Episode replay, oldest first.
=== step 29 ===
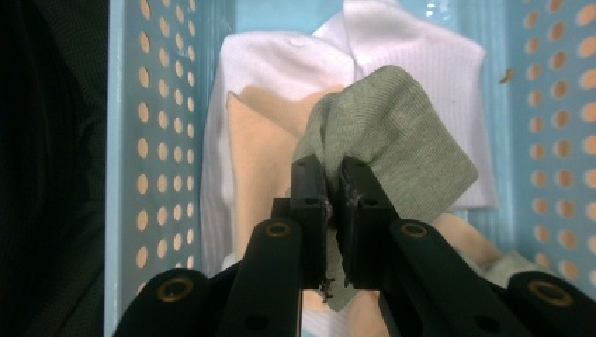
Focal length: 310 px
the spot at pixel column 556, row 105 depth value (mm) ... 158
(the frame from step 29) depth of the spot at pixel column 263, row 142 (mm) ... 157
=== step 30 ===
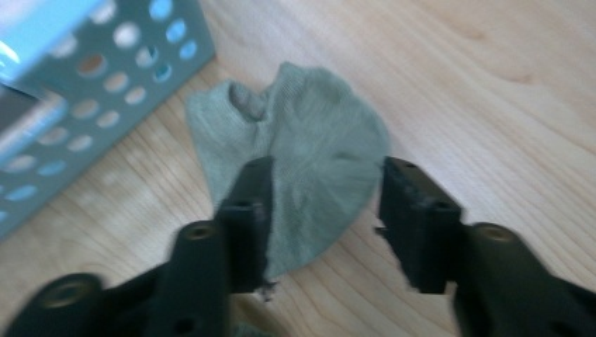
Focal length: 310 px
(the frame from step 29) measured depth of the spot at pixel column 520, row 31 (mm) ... 181
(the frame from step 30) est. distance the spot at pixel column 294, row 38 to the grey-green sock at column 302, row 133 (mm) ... 55
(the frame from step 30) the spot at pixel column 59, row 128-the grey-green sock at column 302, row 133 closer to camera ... spot at pixel column 59, row 128
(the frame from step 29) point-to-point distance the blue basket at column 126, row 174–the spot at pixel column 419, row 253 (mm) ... 107
